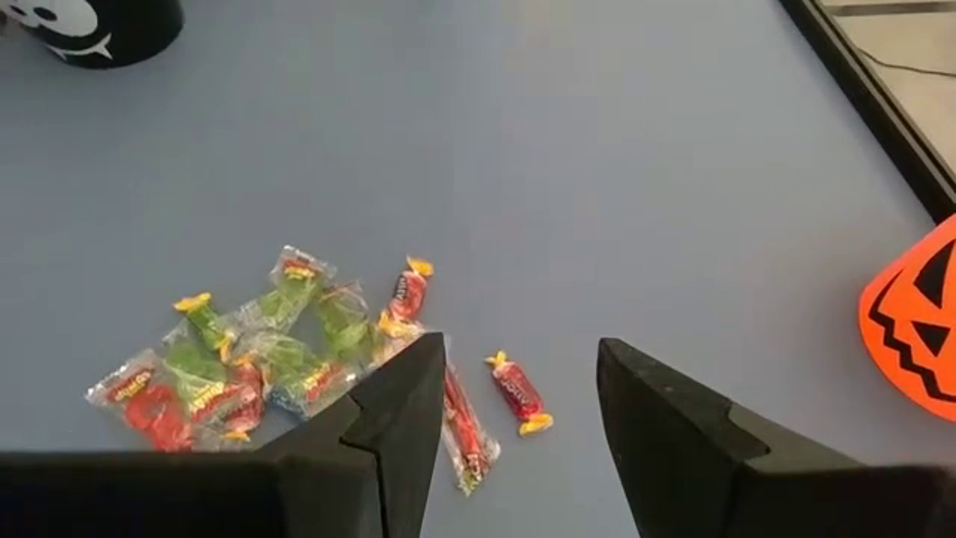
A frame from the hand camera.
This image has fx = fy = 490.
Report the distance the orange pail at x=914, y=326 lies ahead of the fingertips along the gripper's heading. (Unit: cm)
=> Approximately 15.9 cm.
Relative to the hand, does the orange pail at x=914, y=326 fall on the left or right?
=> Right, I think.
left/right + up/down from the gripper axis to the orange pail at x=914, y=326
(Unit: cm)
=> The alignment correction needed for the orange pail at x=914, y=326 in the gripper's frame is 24.6 cm right and 7.4 cm down.
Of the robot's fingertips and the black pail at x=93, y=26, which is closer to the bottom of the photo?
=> The robot's fingertips are nearer the bottom of the photo than the black pail at x=93, y=26.
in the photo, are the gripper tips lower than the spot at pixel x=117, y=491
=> No.
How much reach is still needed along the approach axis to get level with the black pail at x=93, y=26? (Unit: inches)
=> Around 11.7 in forward.
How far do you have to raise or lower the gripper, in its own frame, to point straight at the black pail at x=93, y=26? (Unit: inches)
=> The gripper's vertical error to the black pail at x=93, y=26, expressed in its own frame, is 4.0 in up.
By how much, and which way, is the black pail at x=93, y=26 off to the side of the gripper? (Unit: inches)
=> 11.7 in left to line up with the black pail at x=93, y=26.
